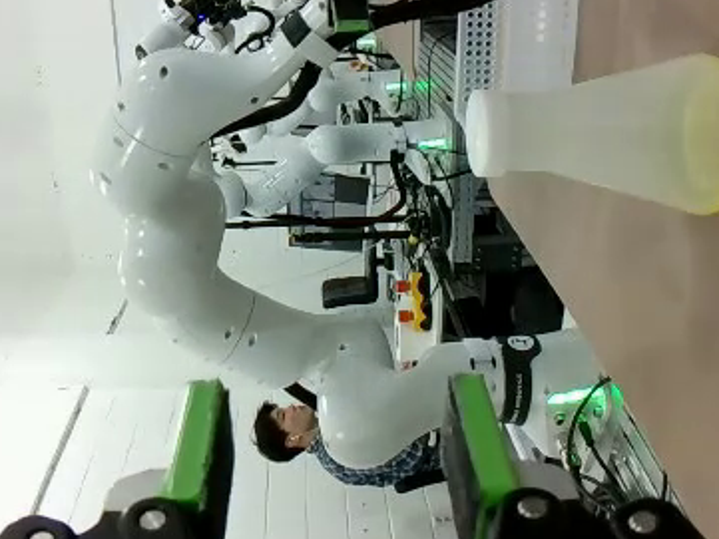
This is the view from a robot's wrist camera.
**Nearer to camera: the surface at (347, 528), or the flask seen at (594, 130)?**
the flask seen at (594, 130)

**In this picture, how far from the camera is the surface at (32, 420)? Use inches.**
126in

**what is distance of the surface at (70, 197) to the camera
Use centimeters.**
427cm

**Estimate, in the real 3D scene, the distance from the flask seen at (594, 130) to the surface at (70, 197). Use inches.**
173in

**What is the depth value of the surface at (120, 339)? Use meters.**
3.82m

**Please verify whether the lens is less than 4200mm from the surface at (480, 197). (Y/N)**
Y

